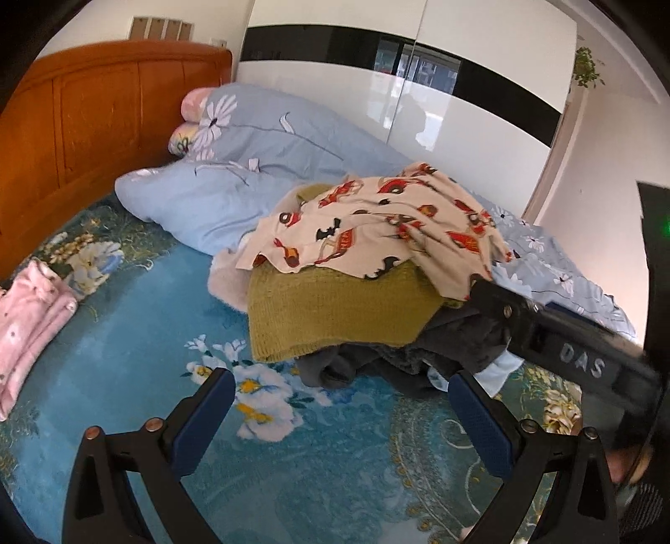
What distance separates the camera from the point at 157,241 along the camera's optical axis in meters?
0.479

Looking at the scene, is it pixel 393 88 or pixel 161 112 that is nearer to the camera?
pixel 161 112

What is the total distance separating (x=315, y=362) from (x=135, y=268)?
42.1cm

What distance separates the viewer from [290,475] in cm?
21.9

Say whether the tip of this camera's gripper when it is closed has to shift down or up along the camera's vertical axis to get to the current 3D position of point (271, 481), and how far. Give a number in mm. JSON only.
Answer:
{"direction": "down", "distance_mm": 164}

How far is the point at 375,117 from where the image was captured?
1.291m

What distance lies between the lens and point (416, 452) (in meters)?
0.265

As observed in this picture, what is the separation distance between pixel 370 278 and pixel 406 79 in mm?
1513

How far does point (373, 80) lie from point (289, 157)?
98.1 cm

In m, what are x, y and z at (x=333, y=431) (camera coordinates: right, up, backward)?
(-0.005, -0.171, -0.278)

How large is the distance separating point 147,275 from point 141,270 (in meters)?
0.026

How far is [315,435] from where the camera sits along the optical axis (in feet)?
0.884

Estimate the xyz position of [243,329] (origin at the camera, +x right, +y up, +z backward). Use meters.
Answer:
(-0.144, -0.060, -0.370)

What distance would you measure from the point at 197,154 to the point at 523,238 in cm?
130.7

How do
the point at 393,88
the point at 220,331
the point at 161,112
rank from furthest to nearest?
the point at 393,88
the point at 161,112
the point at 220,331

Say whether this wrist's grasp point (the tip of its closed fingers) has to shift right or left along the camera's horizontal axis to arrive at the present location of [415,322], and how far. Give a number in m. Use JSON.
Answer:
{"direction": "right", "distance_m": 0.079}

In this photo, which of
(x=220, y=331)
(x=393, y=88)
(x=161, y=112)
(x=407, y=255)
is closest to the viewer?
(x=407, y=255)

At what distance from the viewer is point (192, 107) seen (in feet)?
2.455

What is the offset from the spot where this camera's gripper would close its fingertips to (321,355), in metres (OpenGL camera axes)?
(-0.020, -0.045, -0.173)

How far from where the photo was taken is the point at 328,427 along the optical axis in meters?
0.280

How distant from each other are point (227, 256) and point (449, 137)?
4.763ft

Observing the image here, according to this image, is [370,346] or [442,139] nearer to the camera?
[370,346]

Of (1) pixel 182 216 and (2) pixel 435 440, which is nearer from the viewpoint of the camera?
(2) pixel 435 440

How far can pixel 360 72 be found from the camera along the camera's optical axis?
3.694 feet

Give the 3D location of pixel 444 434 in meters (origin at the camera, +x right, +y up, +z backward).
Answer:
(0.143, -0.196, -0.287)

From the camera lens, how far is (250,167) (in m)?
0.699

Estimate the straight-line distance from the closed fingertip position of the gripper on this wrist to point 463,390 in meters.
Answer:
0.065
